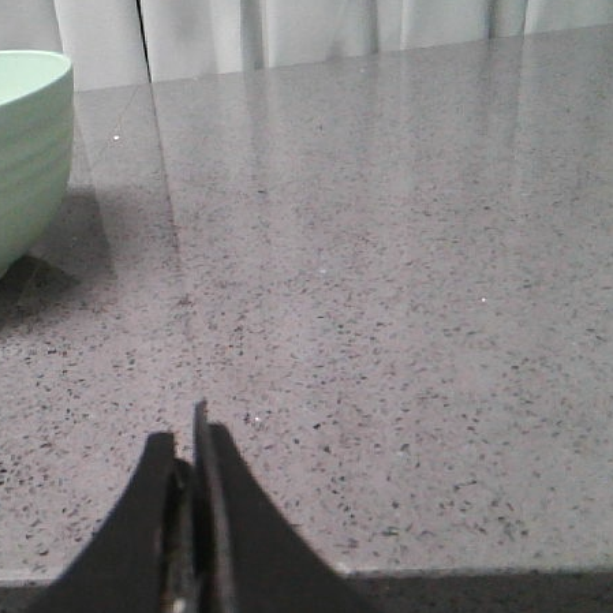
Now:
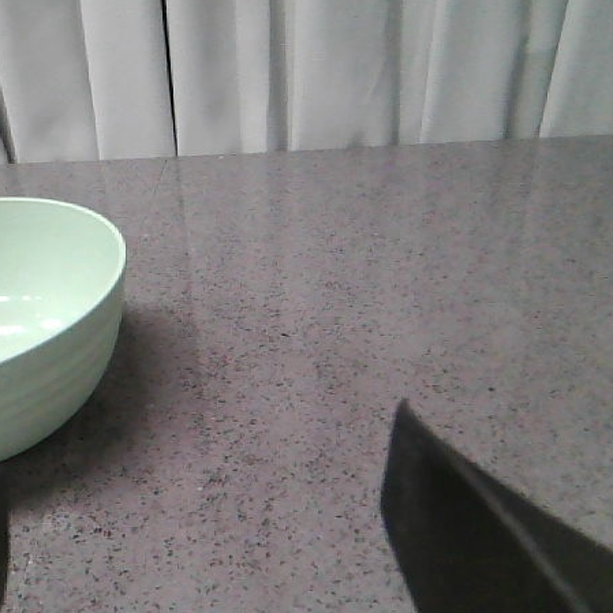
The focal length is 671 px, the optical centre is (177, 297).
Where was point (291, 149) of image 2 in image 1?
[268, 66]
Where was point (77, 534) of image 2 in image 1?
[28, 357]
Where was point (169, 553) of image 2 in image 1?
[131, 362]
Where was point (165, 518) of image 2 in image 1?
[128, 336]
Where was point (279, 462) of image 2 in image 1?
[254, 283]
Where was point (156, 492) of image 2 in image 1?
[118, 317]
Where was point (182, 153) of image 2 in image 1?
[155, 79]
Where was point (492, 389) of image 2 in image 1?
[487, 208]
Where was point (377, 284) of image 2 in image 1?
[360, 147]
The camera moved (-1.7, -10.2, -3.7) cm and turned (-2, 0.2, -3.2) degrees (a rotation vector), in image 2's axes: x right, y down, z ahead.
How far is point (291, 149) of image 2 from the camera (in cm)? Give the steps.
In image 1: (268, 66)
Lens distortion: small
Without the rotation = (268, 66) rotated by (2, -0.2, 3.2) degrees = (280, 45)
Disparity in y = 45 - 149 = -104 px
Pixels from centre = 45 - 297 = -252 px
Depth = (focal length * move down - pixels from centre * move ahead) / disparity = (671 * (-10.2) - (-252) * (-3.7)) / (-104) = (-6844.2 - 932.4) / (-104) = -7776.6 / (-104) = 74.8 cm
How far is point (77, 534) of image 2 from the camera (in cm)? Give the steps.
In image 1: (28, 357)
Lens distortion: small
Without the rotation = (28, 357) rotated by (2, -0.2, 3.2) degrees = (23, 325)
Disparity in y = 325 - 534 = -209 px
Pixels from centre = 325 - 297 = 28 px
Depth = (focal length * move down - pixels from centre * move ahead) / disparity = (671 * (-10.2) - 28 * (-3.7)) / (-209) = (-6844.2 - (-103.6)) / (-209) = -6740.6 / (-209) = 32.3 cm
